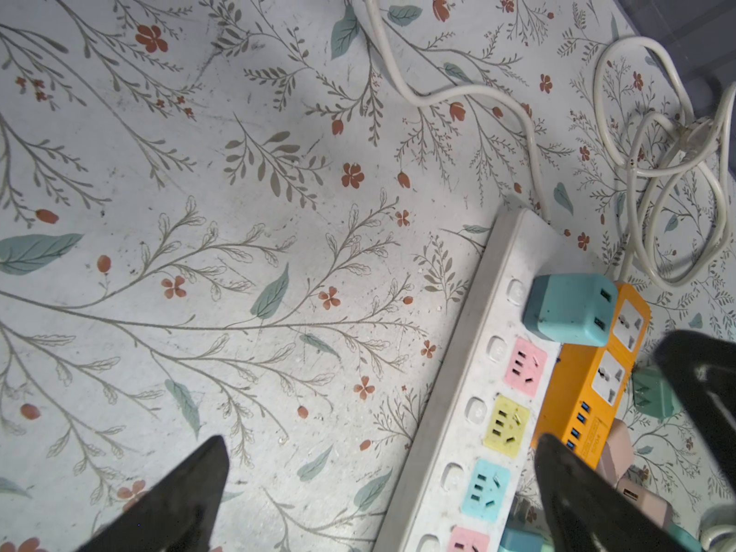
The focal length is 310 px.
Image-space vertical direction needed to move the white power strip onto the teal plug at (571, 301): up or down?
up
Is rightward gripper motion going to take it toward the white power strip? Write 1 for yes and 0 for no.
1
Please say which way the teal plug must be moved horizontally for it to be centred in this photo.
left
